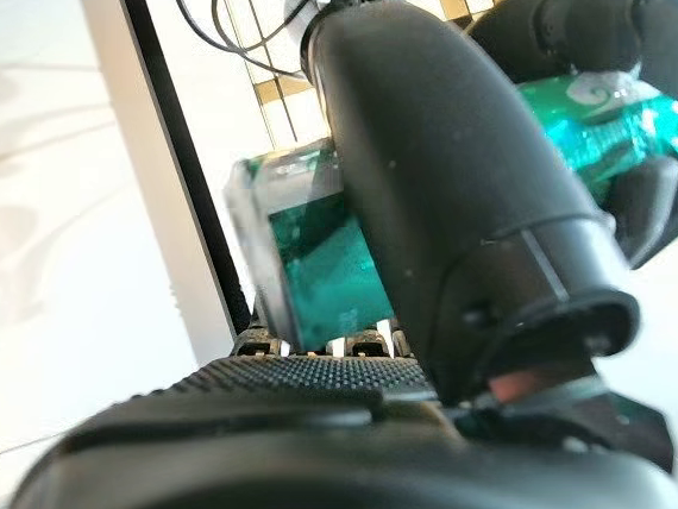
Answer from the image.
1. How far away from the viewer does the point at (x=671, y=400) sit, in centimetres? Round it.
Around 37 cm.
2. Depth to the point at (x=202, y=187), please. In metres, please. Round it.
Around 0.34 m.
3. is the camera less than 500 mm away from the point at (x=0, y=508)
Yes.
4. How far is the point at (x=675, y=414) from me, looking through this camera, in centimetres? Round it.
Around 37 cm.
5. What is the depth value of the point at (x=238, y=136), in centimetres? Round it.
Around 33 cm.
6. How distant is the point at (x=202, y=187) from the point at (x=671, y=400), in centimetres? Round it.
Around 51 cm.
